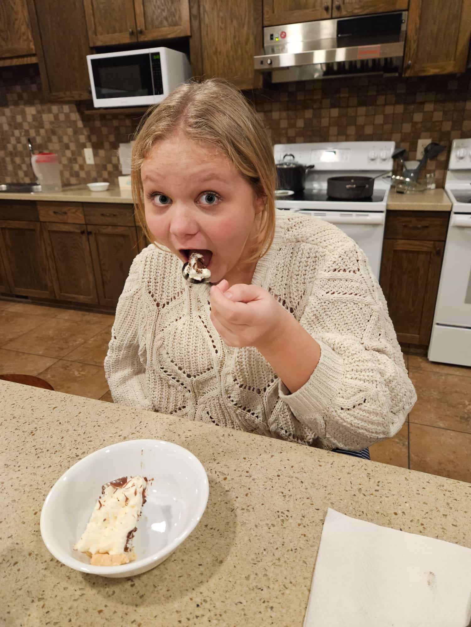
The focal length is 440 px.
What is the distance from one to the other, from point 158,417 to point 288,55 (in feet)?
7.47

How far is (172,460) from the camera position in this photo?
23.9 inches

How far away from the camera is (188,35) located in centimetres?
257

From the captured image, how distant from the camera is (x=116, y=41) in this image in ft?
8.91

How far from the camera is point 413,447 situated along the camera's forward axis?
181 centimetres

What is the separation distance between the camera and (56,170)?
333cm

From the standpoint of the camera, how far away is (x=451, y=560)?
1.67 ft

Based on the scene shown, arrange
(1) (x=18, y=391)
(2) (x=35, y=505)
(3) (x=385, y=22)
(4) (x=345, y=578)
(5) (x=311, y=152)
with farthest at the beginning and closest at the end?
(5) (x=311, y=152)
(3) (x=385, y=22)
(1) (x=18, y=391)
(2) (x=35, y=505)
(4) (x=345, y=578)

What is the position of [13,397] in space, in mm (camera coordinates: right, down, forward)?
(-447, 170, 877)

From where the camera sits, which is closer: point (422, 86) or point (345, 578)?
point (345, 578)

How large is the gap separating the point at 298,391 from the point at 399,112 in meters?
2.52

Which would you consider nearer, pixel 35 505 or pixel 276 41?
pixel 35 505

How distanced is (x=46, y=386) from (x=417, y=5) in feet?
7.88

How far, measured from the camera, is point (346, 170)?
2791 mm

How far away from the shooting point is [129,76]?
269 centimetres

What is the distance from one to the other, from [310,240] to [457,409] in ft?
5.04

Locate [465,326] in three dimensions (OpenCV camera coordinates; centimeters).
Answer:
(121, 7, 230)

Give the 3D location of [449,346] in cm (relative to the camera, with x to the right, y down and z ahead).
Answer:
(116, 18, 237)

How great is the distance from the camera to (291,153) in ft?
9.53

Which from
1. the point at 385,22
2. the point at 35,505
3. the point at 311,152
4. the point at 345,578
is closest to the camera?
the point at 345,578

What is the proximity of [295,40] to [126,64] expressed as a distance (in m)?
1.04

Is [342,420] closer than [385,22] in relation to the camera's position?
Yes

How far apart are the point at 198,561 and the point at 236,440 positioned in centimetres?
22
